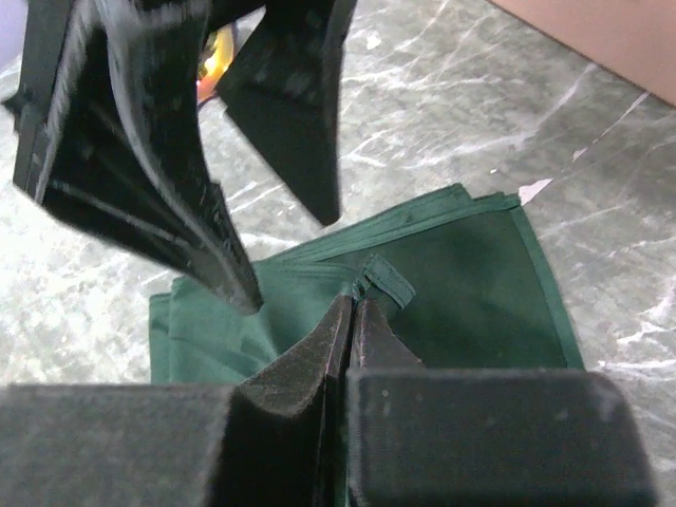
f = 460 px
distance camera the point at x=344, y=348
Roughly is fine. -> Around 10 cm.
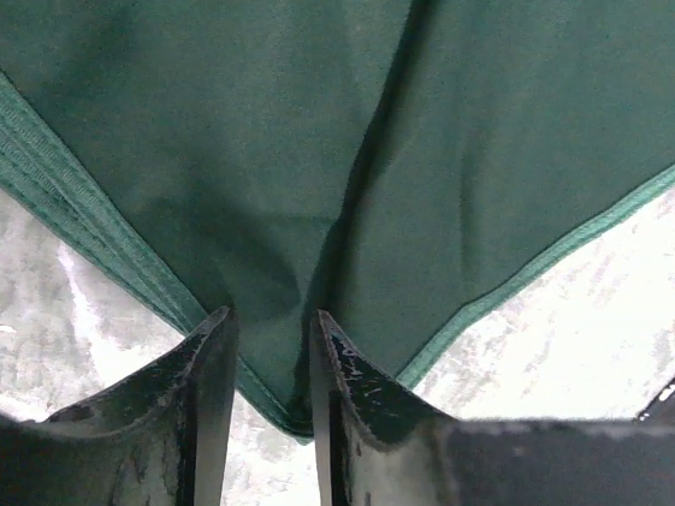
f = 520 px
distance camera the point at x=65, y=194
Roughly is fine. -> Around 12 cm.
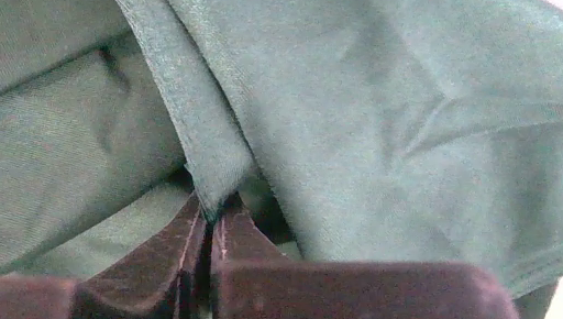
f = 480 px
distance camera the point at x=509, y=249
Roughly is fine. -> Around 17 cm.
